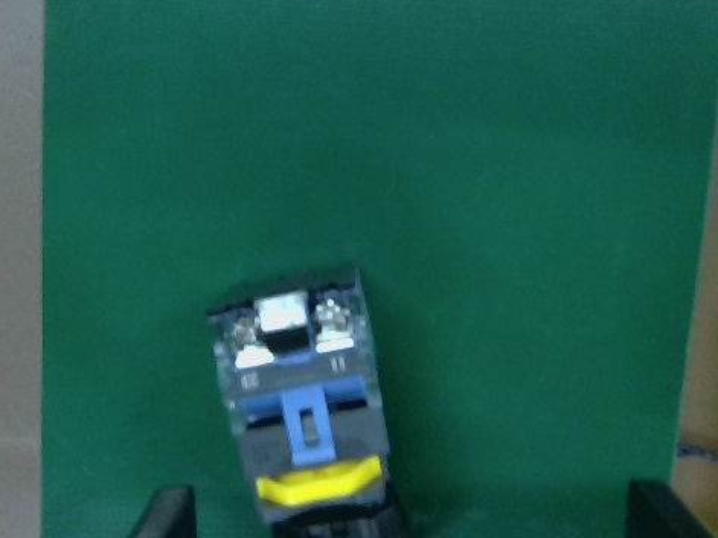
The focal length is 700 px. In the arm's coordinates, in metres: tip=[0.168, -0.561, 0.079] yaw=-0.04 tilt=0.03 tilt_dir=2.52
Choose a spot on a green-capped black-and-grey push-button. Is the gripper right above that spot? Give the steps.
Green-capped black-and-grey push-button: pixel (308, 445)
Where the gripper would land: (408, 505)
Offset right in the picture: about -0.021 m
Offset up in the picture: about 0.023 m
Picture right, in the arm's axes = (cos(yaw), sin(yaw)) = (cos(-0.04), sin(-0.04)) = (0.999, -0.040)
Picture up, in the arm's axes = (-sin(yaw), cos(yaw)) = (0.040, 0.999)
Move = offset right * picture right + offset up * picture up = -0.021 * (0.999, -0.040) + 0.023 * (0.040, 0.999) = (-0.020, 0.024) m
New position = tip + move = (0.168, -0.561) + (-0.020, 0.024) = (0.148, -0.537) m
Distance to move = sqrt((-0.020)^2 + 0.024^2) = 0.031 m
Lined up (within 0.02 m)? 0.031 >= 0.02, so no
